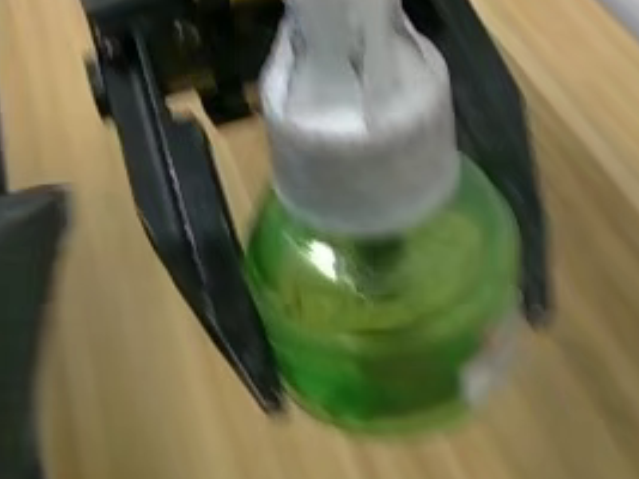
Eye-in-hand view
> Distance between the white cap seen at (x=355, y=87) and the point at (x=20, y=310) please
In metres, please. Return JSON.
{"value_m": 0.052}
> Need to know the nearer one: the point at (x=20, y=310) or the white cap seen at (x=355, y=87). Return JSON.
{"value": "point at (x=20, y=310)"}
> Depth to the point at (x=290, y=37), please. In metres, please. Return JSON.
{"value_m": 0.121}
> does the point at (x=25, y=116) sit further than 0.2 m away from the lens
Return JSON.
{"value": true}
> Need the camera-distance difference: the point at (x=58, y=147) minus the point at (x=92, y=307). In metres, please. Return JSON.
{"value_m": 0.059}
> Depth comparison between the point at (x=415, y=465) and the point at (x=410, y=355): which is farther? Return JSON.
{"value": "point at (x=415, y=465)"}
> How much distance lies between the point at (x=410, y=355) and the point at (x=415, y=465), point to point (metres)? Return JSON.
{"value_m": 0.182}
> distance the point at (x=290, y=37) and the point at (x=92, y=307)
In metres, please. Return JSON.
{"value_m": 0.281}
